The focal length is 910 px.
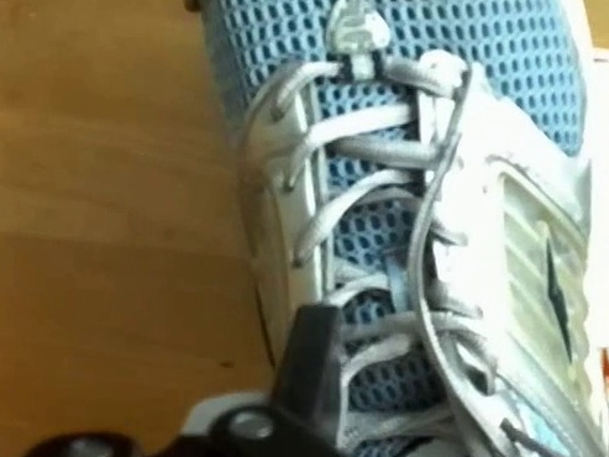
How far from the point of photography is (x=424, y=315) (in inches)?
7.79

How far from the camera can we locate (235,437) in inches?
4.43

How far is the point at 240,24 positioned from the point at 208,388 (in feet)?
0.626

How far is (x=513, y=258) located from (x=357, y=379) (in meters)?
0.048

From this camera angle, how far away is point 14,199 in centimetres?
36.0

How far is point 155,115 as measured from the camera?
1.117ft

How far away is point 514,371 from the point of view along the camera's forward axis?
0.202 metres

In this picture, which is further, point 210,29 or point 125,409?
point 125,409

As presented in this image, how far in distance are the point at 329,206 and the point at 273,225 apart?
18 millimetres

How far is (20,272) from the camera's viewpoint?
37.0cm

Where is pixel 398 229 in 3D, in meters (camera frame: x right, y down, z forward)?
(0.022, 0.000, 0.211)

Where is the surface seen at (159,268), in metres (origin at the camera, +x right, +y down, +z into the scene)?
(-0.055, 0.016, 0.360)

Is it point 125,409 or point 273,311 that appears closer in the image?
point 273,311

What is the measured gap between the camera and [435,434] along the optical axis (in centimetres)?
20.2

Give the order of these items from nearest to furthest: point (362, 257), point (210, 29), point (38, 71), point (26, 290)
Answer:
point (362, 257), point (210, 29), point (38, 71), point (26, 290)

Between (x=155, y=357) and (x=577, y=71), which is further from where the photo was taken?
(x=155, y=357)

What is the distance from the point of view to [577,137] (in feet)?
0.758

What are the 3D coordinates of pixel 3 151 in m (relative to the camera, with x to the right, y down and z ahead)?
(-0.111, -0.029, 0.355)

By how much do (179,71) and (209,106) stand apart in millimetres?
16

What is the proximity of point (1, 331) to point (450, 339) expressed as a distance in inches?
9.39

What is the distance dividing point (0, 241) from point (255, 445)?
279 millimetres

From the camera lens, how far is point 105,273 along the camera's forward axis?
1.195 feet

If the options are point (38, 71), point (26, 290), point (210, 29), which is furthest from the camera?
point (26, 290)
